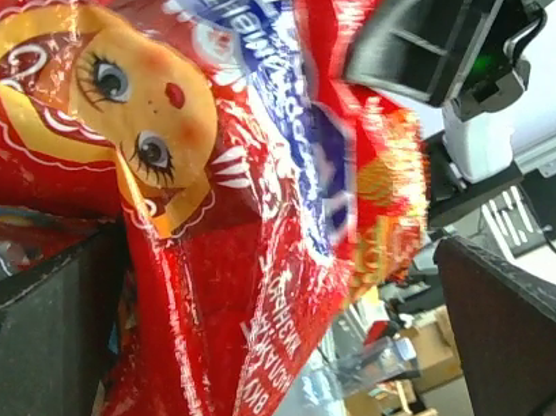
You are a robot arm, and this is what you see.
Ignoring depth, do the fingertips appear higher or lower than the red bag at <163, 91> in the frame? lower
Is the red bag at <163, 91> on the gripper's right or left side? left
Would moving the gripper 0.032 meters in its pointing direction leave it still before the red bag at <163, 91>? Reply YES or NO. NO
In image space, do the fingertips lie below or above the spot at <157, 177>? below
